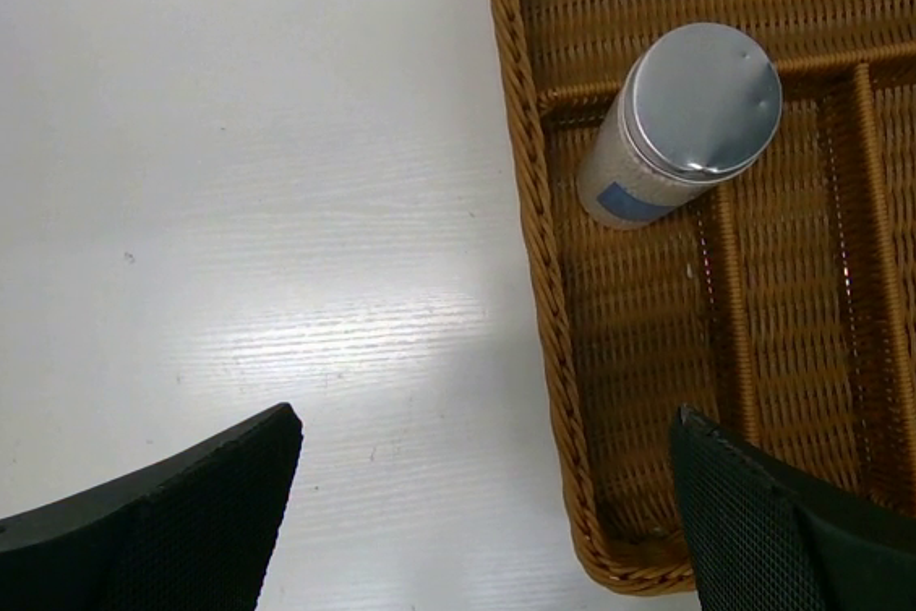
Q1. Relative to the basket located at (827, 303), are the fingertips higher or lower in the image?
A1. lower

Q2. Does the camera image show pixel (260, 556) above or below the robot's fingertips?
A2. below

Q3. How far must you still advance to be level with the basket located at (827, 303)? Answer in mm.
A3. 184 millimetres

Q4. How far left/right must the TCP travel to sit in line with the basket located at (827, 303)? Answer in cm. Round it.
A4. right 20 centimetres

